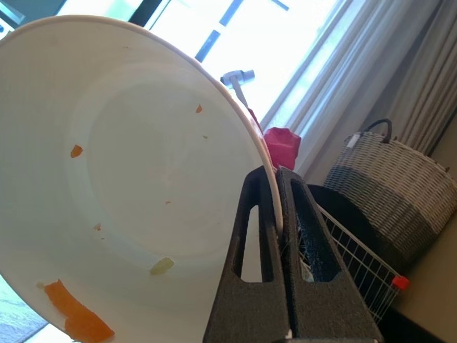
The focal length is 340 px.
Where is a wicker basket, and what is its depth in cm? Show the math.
Pixel: (399, 187)
Endpoints: (343, 148), (437, 236)
Apparent size = √((437 − 343)² + (236 − 148)²) = 129 px
Physical size ≈ 37.1 cm
Distance from the camera = focal length × physical size ÷ apparent size = 340 × 37.1 ÷ 129 = 97.8 cm
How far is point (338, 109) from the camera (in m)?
1.268
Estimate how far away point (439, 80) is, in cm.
126.1
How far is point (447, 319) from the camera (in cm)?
85.3
